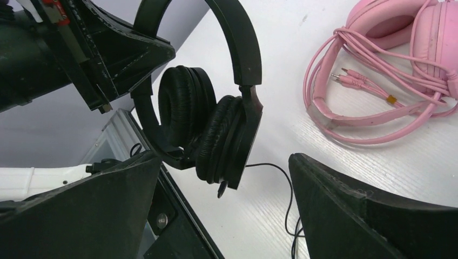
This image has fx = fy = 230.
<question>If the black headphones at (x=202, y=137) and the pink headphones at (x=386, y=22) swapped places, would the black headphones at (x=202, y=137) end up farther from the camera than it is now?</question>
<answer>yes</answer>
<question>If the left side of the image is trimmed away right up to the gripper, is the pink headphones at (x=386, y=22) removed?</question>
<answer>no</answer>
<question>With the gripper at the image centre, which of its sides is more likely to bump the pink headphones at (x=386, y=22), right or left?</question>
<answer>right</answer>
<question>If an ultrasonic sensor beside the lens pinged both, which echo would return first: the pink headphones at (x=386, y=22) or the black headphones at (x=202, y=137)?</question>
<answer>the black headphones</answer>
